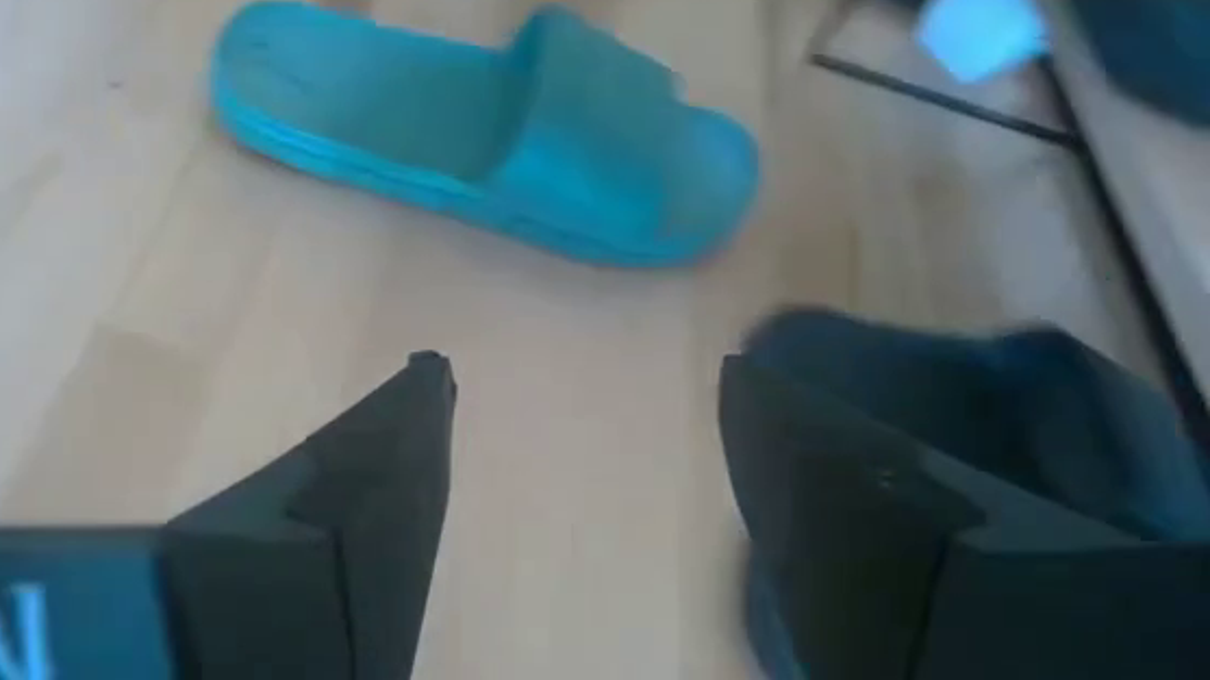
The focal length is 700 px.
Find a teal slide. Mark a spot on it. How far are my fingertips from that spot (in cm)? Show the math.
Where the fingertips would meet: at (584, 409), depth ≈ 10.9 cm
Teal slide: at (537, 137), depth ≈ 28.5 cm
Ahead = object depth - fingertip depth = 28.5 - 10.9 = 17.6 cm
Right of the fingertips ≈ -0.2 cm
Down from the fingertips ≈ -8.0 cm
Distance = √(ahead² + right² + down²) = √(17.6² + (-0.2)² + (-8.0)²) = 19.3 cm
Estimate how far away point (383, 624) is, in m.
0.08
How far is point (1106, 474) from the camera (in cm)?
27.2
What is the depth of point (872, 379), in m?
0.30
